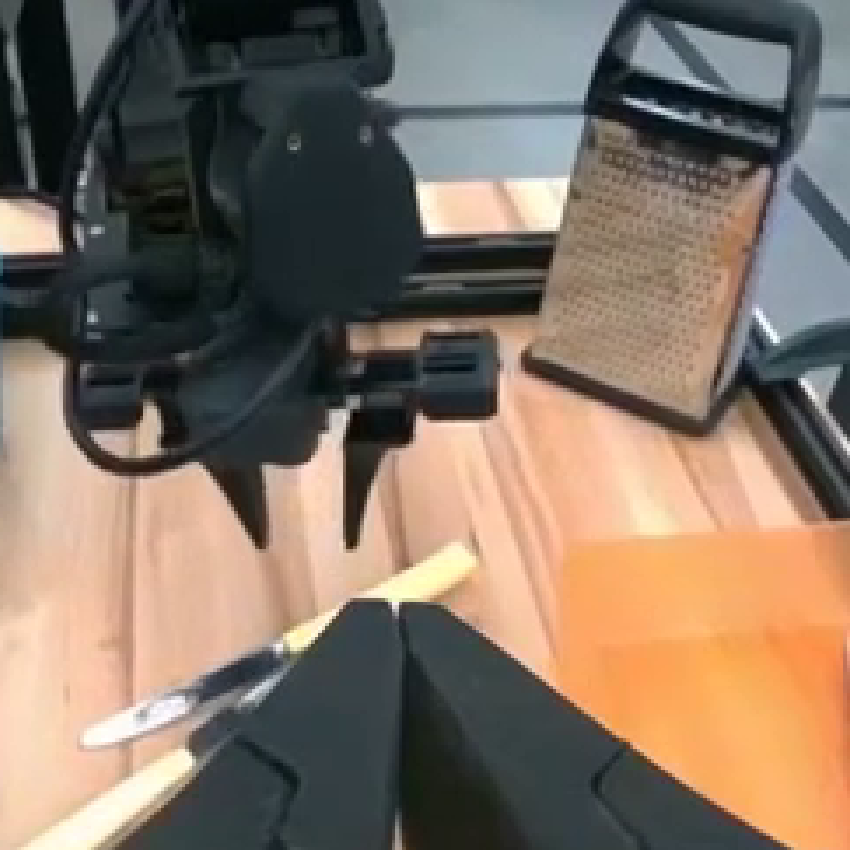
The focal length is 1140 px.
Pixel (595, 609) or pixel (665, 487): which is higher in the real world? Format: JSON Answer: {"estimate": "pixel (595, 609)"}
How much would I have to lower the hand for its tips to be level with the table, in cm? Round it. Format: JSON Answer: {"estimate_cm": 37}
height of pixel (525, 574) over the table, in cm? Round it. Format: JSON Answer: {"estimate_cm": 0}
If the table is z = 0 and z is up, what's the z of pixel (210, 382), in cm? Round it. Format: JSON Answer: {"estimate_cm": 19}
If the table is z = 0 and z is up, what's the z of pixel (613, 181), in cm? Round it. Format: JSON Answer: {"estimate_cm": 13}
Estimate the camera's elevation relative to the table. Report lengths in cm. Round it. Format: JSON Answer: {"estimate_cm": 46}
